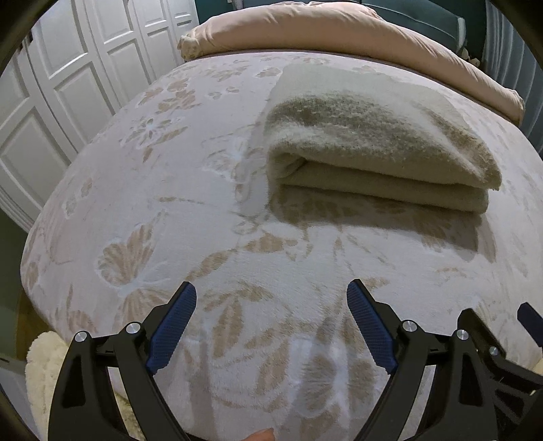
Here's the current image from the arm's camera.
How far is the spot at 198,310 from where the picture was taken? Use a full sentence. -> The spot at 198,310 has a depth from the camera of 4.6 inches.
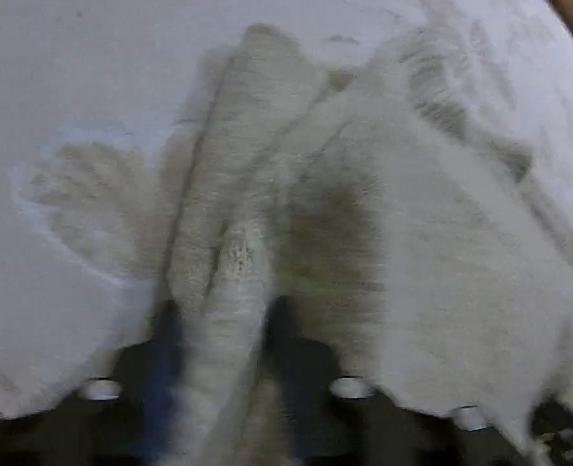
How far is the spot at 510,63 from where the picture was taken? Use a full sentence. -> The spot at 510,63 has a depth from the camera of 12.7 inches.
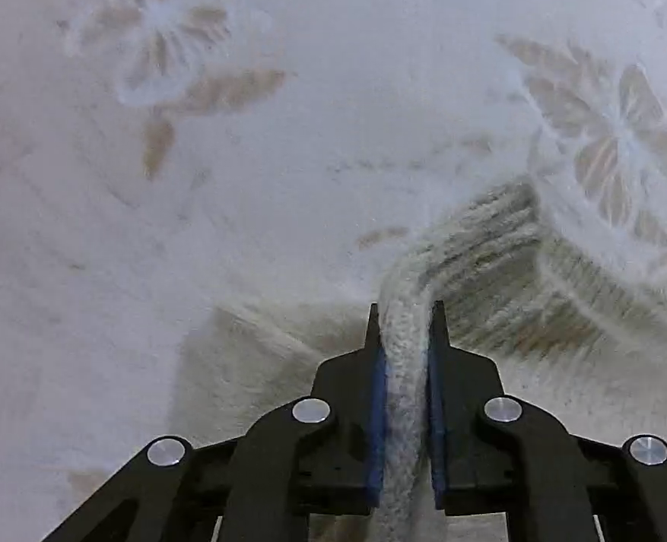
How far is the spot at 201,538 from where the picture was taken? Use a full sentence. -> The spot at 201,538 has a depth from the camera of 2.7 inches.
